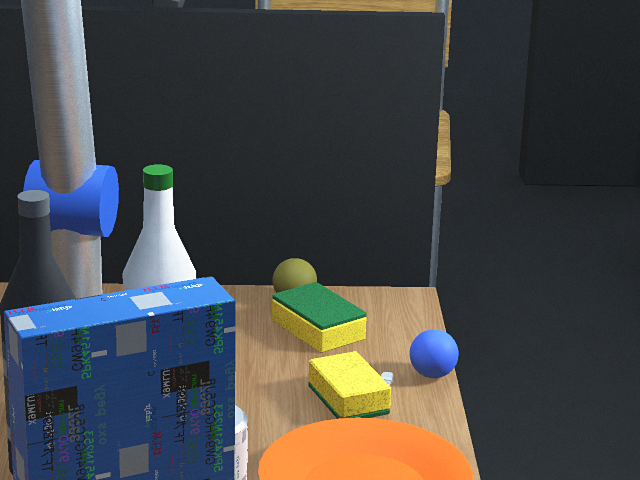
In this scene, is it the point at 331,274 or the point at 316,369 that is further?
the point at 331,274

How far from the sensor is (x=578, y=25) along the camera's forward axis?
4171 millimetres

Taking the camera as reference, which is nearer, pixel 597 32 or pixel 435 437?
pixel 435 437

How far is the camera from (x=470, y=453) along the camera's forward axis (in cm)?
169.5

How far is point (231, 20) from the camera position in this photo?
6.861 ft

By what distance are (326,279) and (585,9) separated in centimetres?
213.3

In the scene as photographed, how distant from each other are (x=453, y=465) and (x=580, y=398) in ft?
5.45

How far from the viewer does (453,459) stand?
164.8 centimetres

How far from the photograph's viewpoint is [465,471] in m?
1.62

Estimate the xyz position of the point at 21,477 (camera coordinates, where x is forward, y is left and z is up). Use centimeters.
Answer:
(137.3, 25.8, -20.5)

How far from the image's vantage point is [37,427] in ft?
4.37

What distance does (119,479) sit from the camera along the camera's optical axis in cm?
138.7

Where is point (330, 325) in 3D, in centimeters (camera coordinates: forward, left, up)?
(189.0, -1.2, -10.2)

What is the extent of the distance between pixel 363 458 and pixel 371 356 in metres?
0.24

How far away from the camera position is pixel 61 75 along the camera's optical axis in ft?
5.65

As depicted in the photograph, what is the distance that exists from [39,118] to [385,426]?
51.0 cm

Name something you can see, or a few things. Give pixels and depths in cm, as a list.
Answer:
- ball (433, 353): 181.5 cm

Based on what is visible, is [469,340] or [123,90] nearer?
[123,90]
